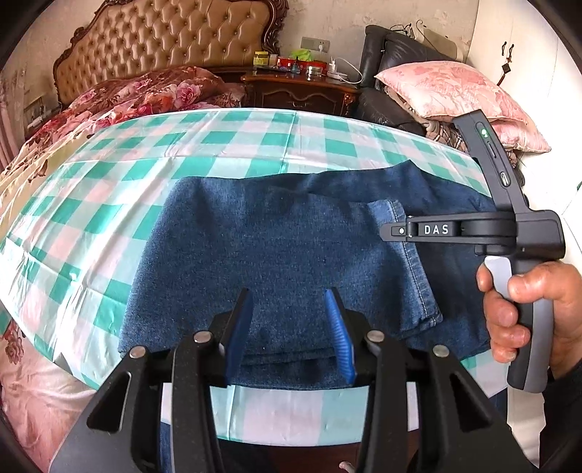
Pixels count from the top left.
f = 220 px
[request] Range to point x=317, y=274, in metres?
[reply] It's 0.196 m away.
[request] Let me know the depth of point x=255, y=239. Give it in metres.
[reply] Maybe 0.208 m.
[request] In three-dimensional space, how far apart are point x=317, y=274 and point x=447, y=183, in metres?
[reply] I get 0.292 m.
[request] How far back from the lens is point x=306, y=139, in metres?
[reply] Roughly 0.383 m.
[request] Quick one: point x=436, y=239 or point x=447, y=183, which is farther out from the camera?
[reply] Point x=447, y=183 lies farther out.
